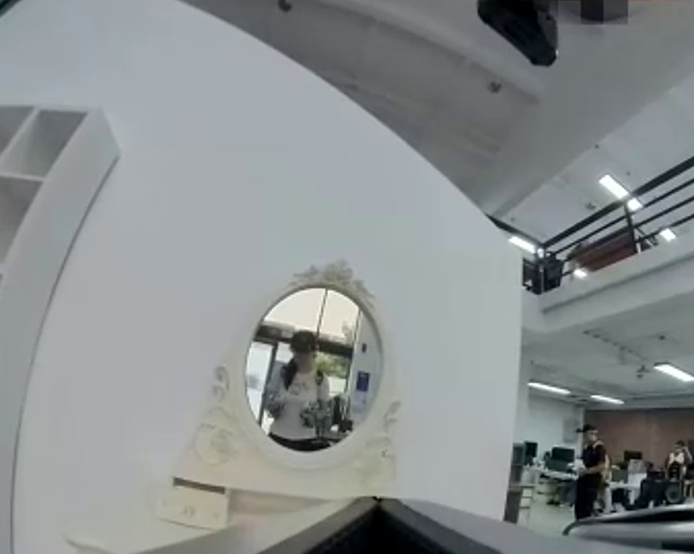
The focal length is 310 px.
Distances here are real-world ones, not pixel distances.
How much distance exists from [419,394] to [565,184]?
17.853 ft

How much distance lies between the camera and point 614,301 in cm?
253.3

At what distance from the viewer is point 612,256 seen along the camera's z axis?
9.404 ft

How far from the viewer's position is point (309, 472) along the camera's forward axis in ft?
2.804

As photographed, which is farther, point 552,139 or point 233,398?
point 552,139

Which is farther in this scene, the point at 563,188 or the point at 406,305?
the point at 563,188

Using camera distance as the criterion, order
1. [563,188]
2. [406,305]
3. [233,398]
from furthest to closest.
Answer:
[563,188] > [406,305] > [233,398]

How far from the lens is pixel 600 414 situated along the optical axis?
513.9cm

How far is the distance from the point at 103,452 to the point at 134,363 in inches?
12.27

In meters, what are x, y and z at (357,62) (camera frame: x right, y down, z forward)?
(0.096, -3.246, 4.458)

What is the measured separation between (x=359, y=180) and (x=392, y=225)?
248 millimetres

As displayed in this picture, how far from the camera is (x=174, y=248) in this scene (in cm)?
107.7

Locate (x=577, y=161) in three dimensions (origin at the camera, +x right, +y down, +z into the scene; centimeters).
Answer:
(362.0, -204.9, 430.6)

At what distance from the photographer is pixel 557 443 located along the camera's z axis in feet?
15.461

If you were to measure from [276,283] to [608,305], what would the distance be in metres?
3.314

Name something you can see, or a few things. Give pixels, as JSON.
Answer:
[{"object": "mirror", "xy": [311, 363]}]

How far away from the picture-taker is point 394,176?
4.695 ft

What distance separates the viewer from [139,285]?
100.3 cm
